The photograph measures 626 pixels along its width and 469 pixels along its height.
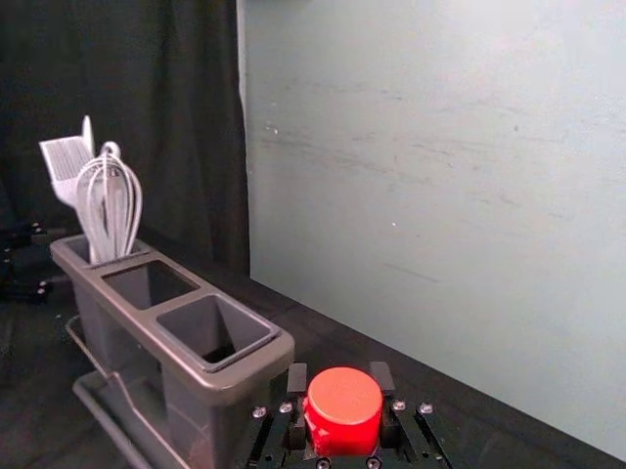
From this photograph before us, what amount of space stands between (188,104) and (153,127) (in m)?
0.094

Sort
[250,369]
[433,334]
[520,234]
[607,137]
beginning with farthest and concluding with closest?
[433,334], [520,234], [607,137], [250,369]

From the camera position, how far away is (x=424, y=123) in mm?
679

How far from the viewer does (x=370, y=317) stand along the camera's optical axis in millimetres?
878

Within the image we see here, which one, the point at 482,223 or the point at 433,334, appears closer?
the point at 482,223

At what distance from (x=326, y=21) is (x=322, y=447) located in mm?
777

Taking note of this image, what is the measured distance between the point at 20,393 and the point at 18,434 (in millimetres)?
52

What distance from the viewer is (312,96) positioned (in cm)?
80.6

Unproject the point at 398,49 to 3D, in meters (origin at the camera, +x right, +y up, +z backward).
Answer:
(0.151, 0.326, -0.669)

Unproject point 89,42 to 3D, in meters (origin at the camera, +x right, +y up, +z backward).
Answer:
(-0.423, 0.368, -0.725)

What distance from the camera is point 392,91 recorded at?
0.697 m

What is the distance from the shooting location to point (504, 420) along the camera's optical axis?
1.253 feet

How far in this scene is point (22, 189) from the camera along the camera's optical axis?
750 millimetres

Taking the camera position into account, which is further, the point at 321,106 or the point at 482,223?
the point at 321,106

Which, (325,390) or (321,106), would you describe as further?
(321,106)

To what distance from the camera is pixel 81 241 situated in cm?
33.0

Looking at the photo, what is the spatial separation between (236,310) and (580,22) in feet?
1.927

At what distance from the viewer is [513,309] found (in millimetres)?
675

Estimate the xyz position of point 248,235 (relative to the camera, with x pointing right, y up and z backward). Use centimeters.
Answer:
(-17.1, -0.1, -104.2)

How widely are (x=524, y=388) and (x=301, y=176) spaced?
2.028 ft

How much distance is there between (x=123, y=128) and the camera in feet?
2.690

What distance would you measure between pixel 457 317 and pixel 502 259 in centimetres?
15.2

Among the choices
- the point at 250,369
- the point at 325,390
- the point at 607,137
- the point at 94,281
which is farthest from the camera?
the point at 607,137
